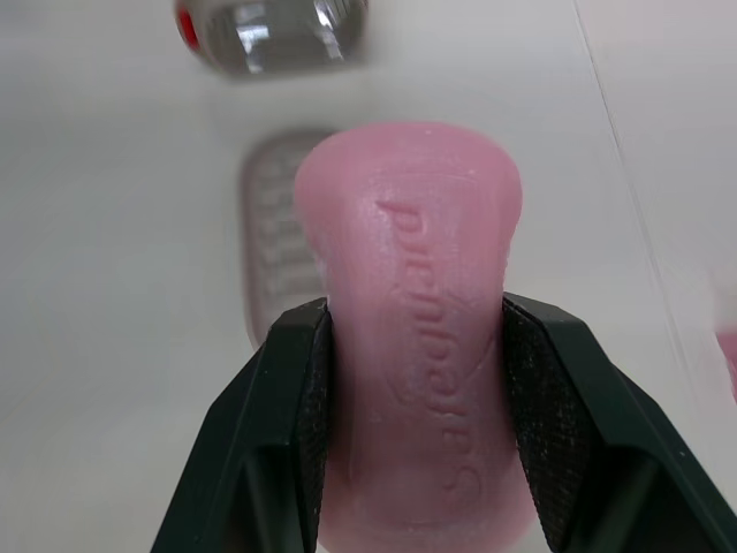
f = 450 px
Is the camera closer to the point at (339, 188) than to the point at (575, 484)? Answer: No
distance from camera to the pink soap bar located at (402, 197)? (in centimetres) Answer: ~8.2 centimeters
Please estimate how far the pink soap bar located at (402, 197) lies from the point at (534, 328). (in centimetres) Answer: ~3.2 centimeters
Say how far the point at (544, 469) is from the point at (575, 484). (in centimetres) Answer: ~1.1 centimeters
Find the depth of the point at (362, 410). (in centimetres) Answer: ~8.0 centimeters
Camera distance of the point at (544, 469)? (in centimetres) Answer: ~7.2 centimeters
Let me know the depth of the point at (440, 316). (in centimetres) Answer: ~8.0 centimeters
